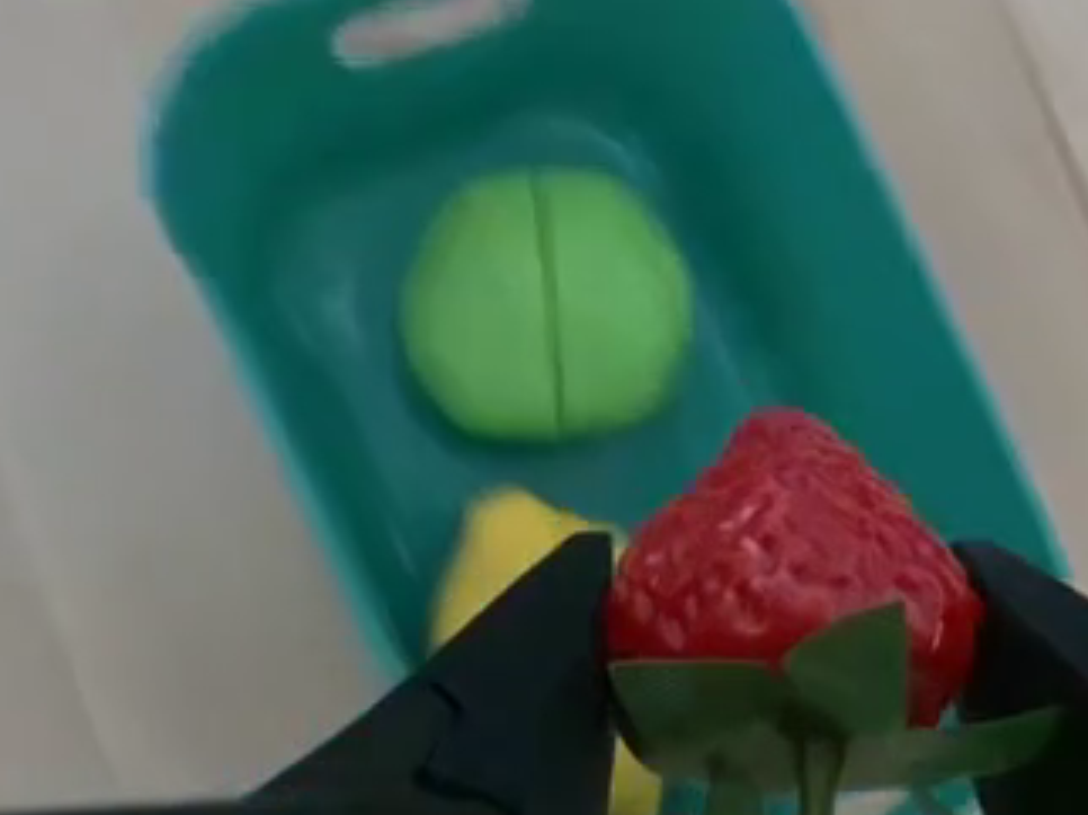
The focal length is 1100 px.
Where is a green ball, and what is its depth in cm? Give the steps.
Location: (549, 275)
Edge pixels: (403, 306), (690, 306)
Size in the image = 690 − 403 = 287 px
Real size ≈ 4.9 cm
Distance = focal length × real size / size in the image = 1100 × 4.9 / 287 = 18.8 cm
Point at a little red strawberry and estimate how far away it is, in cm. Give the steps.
Location: (788, 546)
Edge pixels: (649, 522), (973, 591)
Size in the image = √((973 − 649)² + (591 − 522)²) = 331 px
Real size ≈ 2.8 cm
Distance = focal length × real size / size in the image = 1100 × 2.8 / 331 = 9.3 cm
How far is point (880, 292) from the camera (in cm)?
19.1
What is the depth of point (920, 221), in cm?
25.0
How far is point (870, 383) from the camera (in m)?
0.203
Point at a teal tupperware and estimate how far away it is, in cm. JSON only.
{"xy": [579, 38], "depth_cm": 19.8}
